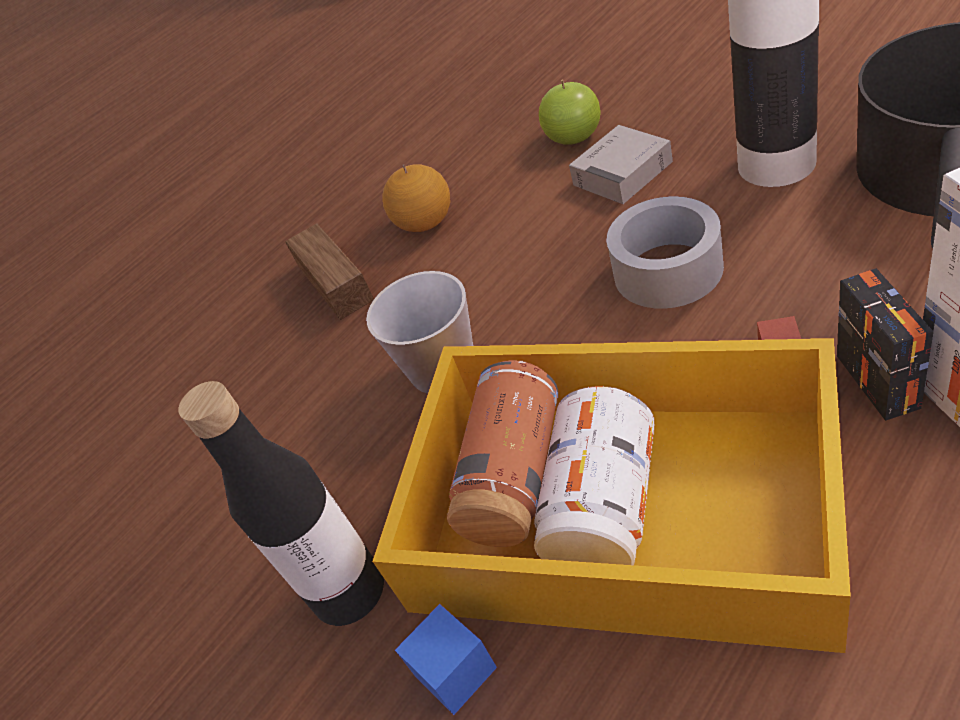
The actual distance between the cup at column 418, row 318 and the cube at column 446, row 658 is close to 33.9 centimeters.
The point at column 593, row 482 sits 57.5 centimeters from the camera.
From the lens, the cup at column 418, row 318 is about 79.7 centimeters away.
